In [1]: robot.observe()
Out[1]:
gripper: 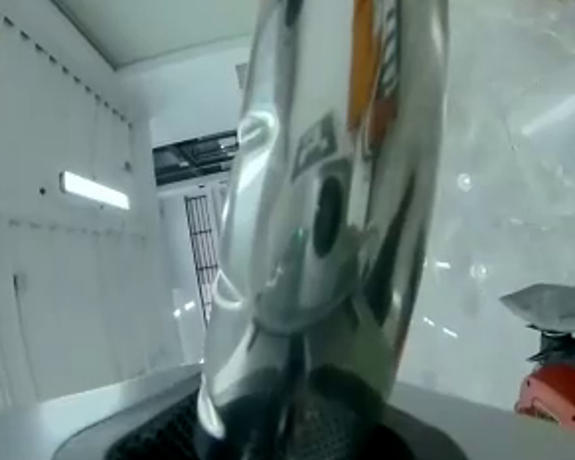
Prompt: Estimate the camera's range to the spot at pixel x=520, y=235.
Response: 3.0 feet

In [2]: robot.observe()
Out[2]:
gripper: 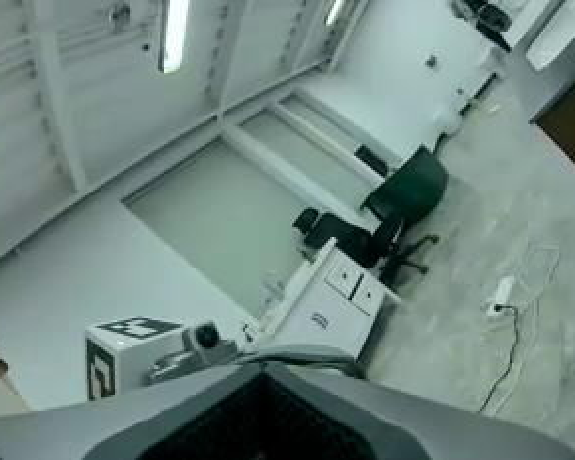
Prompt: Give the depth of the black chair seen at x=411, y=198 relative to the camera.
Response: 10.5 feet

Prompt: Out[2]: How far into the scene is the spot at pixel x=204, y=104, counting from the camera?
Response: 10.8 feet

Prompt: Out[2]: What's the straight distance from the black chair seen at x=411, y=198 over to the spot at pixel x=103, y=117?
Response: 10.3 feet

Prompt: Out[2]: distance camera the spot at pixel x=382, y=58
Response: 15.7 feet

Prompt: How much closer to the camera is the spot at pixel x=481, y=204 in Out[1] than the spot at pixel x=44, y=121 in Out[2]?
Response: 1.7 feet

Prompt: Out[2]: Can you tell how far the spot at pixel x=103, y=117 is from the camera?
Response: 7.0 feet

